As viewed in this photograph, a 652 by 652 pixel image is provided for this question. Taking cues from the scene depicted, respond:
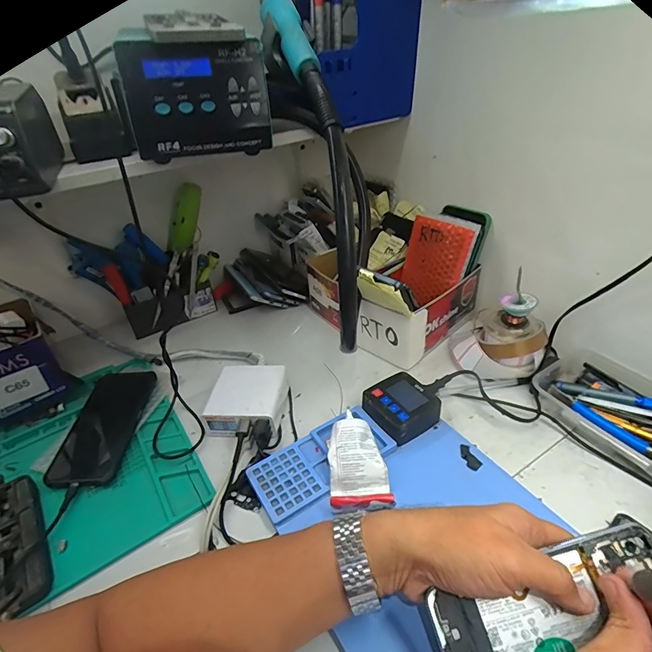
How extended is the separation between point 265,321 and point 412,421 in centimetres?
35.7

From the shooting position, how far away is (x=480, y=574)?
24.9cm

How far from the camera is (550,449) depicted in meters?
0.437

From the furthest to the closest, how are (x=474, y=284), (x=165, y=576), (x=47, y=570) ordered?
(x=474, y=284) → (x=47, y=570) → (x=165, y=576)

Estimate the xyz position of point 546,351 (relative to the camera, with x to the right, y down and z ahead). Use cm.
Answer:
(28.6, 3.4, 52.3)

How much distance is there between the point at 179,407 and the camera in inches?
20.42

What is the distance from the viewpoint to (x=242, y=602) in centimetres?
28.2

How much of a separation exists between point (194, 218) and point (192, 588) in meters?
0.558

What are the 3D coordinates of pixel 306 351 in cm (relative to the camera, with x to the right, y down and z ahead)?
(-3.0, 4.0, 62.0)

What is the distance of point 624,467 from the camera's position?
41.8 centimetres

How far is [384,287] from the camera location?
46.2cm

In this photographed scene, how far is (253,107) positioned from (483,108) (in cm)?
33.3

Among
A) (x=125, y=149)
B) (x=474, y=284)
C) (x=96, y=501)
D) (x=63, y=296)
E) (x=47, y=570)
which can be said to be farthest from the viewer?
(x=63, y=296)

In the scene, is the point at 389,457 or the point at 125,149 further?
the point at 125,149

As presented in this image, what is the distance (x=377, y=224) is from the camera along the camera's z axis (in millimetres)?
682

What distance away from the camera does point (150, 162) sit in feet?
1.461

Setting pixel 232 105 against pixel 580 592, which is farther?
pixel 232 105

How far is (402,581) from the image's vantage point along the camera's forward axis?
0.921 feet

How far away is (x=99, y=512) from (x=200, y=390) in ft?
0.594

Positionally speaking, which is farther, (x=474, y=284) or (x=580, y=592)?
(x=474, y=284)

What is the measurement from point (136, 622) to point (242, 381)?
0.265 m

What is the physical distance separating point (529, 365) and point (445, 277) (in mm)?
157

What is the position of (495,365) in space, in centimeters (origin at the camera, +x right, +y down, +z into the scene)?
(21.5, 5.0, 51.2)
